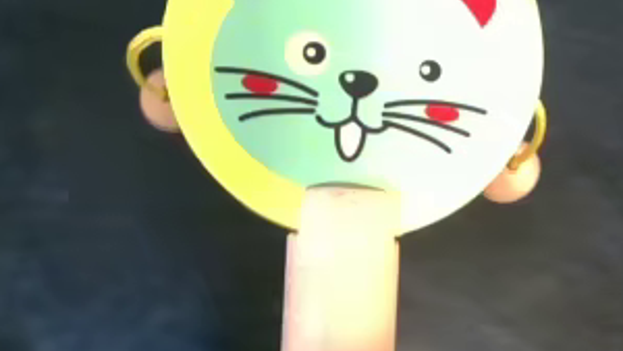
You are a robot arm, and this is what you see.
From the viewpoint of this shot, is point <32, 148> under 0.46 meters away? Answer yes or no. yes
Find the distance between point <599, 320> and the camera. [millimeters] 214 millimeters
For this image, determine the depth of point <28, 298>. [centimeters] 21.1 centimeters
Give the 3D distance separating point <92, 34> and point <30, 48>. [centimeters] 2.0 centimeters
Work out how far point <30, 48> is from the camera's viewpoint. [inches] 8.9 inches
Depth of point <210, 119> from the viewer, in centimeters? 9.4 centimeters
